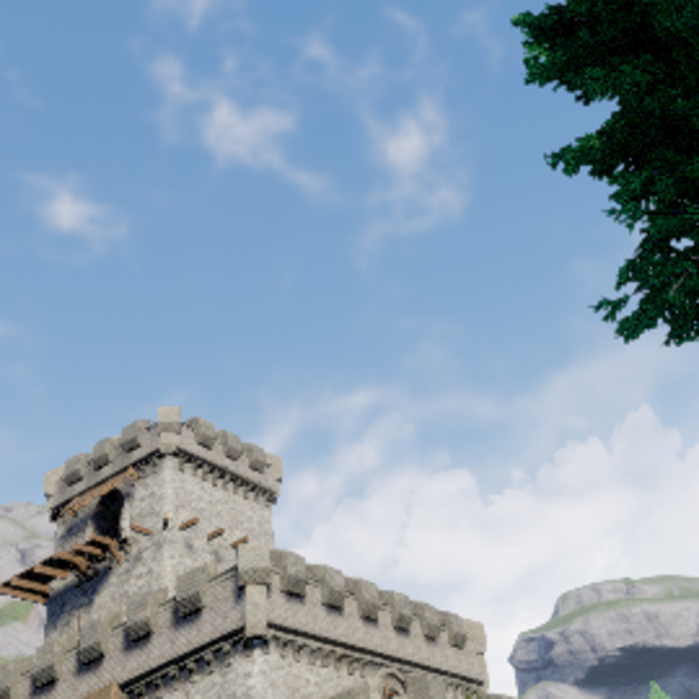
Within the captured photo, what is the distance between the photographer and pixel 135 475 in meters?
55.6

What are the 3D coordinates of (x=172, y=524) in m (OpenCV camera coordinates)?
(-9.96, 10.07, 53.04)

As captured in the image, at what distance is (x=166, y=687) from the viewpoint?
130ft

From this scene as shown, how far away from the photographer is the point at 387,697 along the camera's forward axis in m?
42.4

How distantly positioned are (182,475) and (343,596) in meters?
17.1

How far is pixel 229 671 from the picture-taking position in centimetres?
3780

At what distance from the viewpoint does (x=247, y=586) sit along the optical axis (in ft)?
126

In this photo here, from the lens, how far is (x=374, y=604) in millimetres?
44430

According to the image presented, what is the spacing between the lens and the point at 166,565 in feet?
169

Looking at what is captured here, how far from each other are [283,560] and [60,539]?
23.6 m

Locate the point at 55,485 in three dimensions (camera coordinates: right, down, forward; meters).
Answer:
(-18.91, 8.63, 60.43)

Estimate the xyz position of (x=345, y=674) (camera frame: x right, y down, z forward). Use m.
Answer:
(0.29, 15.12, 41.42)

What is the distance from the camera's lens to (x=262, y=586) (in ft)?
126

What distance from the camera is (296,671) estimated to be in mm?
38681
